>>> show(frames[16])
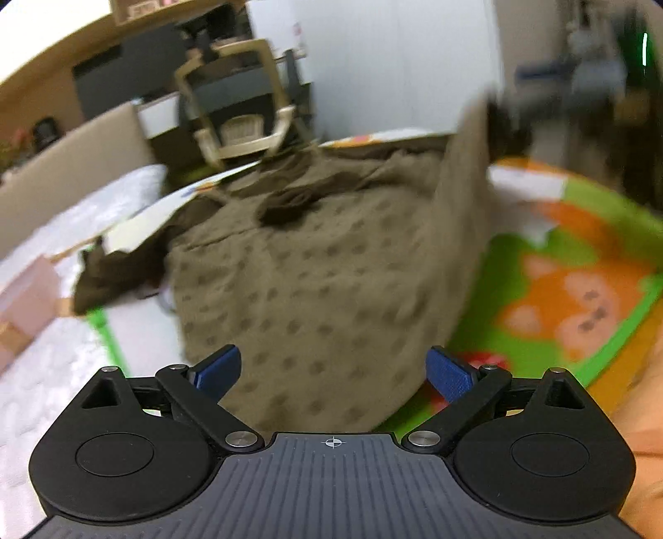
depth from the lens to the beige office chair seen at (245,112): 48.7 inches
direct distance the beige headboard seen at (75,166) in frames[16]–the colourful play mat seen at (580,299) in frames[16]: 65.3 inches
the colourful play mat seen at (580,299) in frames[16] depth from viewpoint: 6.8 inches
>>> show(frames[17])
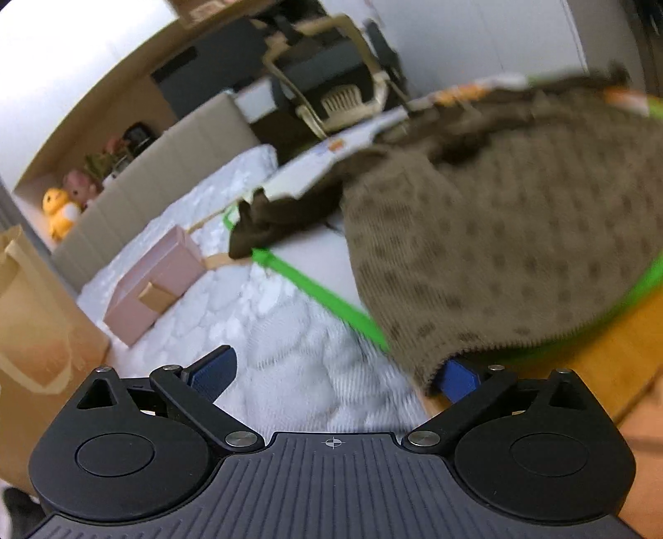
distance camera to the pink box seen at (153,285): 16.8 inches
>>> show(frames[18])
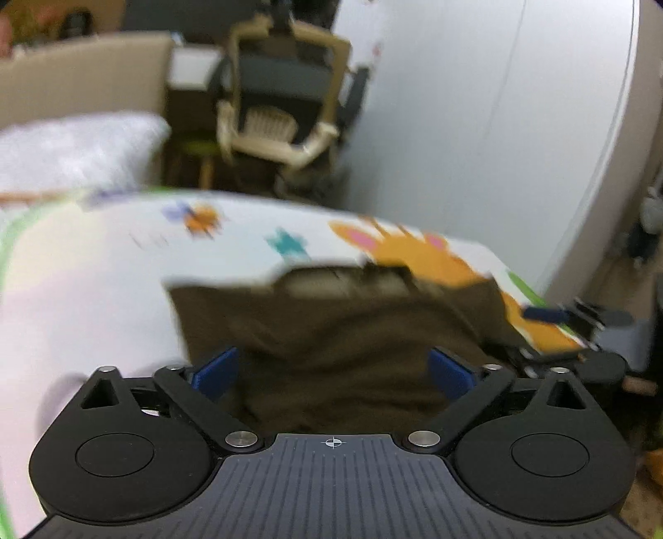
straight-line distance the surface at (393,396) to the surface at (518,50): 39.3 inches
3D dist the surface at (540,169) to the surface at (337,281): 28.8 inches
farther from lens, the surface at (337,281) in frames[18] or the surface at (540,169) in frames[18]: The surface at (540,169) in frames[18]
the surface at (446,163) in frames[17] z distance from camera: 12.0 inches
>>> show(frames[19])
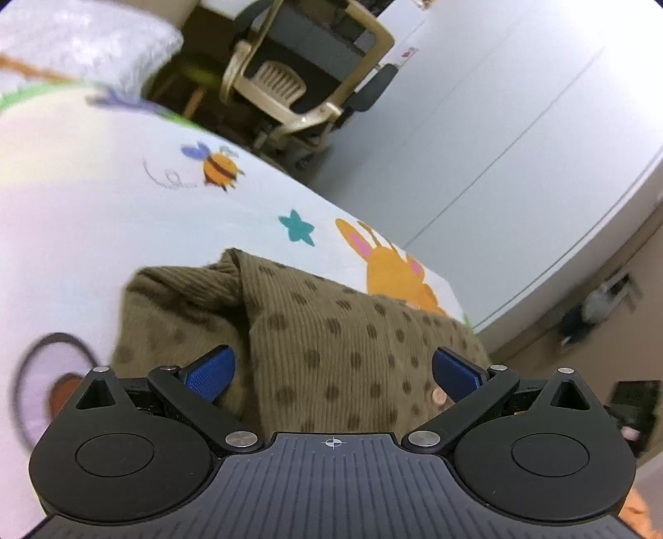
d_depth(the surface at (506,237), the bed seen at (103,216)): 25.1 inches
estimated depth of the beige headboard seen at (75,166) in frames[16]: 38.8 inches
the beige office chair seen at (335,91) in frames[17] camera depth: 49.1 inches
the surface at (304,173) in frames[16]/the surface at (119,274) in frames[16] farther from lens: The surface at (304,173) in frames[16]
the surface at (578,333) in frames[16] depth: 6.0 inches
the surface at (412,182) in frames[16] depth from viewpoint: 12.2 inches
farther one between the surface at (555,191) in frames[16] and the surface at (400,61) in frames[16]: The surface at (400,61) in frames[16]
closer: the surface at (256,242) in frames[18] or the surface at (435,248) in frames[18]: The surface at (256,242) in frames[18]
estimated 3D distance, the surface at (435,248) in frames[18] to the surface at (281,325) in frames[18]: 11.4 inches
